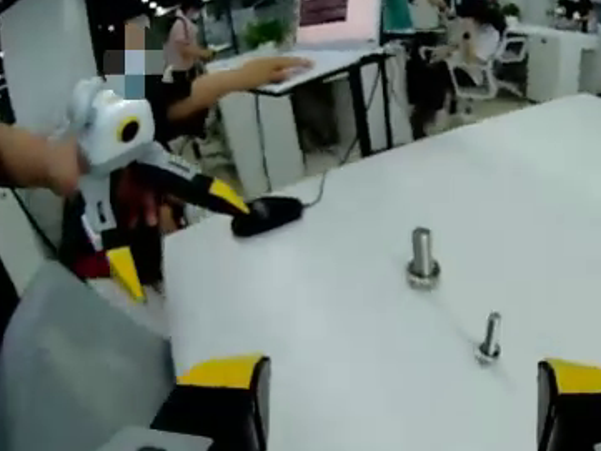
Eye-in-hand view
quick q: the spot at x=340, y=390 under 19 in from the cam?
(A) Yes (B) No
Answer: (A) Yes
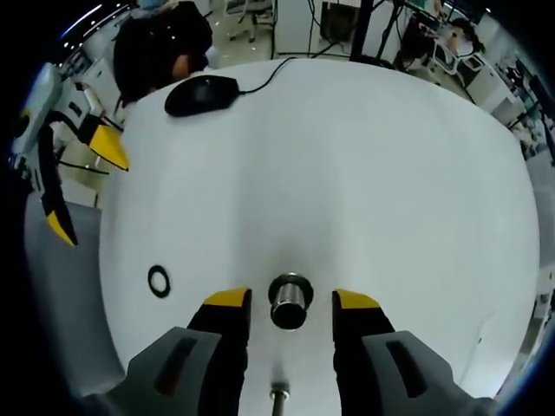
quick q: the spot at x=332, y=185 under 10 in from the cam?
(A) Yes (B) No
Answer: (A) Yes
